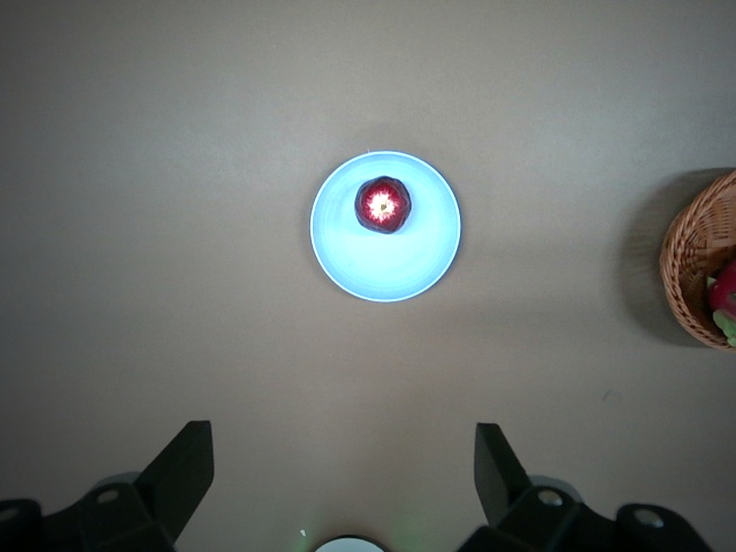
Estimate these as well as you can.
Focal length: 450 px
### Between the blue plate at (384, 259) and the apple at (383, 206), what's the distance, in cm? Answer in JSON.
{"value_cm": 10.9}

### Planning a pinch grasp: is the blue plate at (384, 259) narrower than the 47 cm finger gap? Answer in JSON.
{"value": true}

